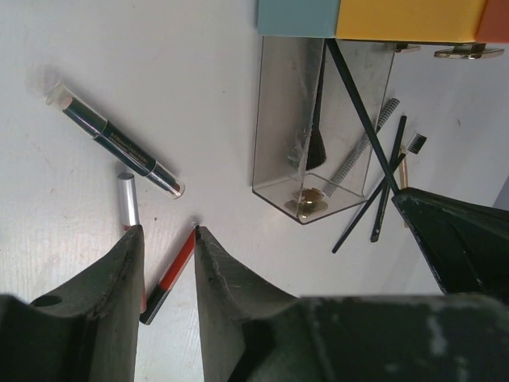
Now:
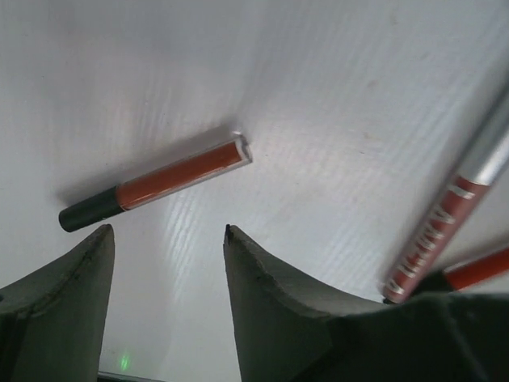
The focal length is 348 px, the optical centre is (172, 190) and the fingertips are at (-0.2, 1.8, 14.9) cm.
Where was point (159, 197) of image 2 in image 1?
out of view
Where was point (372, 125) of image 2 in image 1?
[66, 210]
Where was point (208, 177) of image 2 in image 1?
out of view
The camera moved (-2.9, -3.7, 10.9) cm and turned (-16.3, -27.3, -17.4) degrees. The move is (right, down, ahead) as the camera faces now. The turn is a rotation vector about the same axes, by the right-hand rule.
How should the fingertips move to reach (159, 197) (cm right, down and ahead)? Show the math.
Same point in image 1: out of view, so can't triangulate
Depth ≈ 16.8 cm
Right of the camera = (x - centre x) × depth / focal length = (159 - 172) × 16.8 / 348 = -0.6 cm
Down from the camera = (y - centre y) × depth / focal length = (197 - 190) × 16.8 / 348 = 0.3 cm
From the fingertips = (right, down, depth) - fingertips = (-0.6, 0.3, 16.8) - (-0.2, 1.8, 14.9) = (-0.4, -1.5, 1.9) cm
Would the fingertips close on that exact spot? no
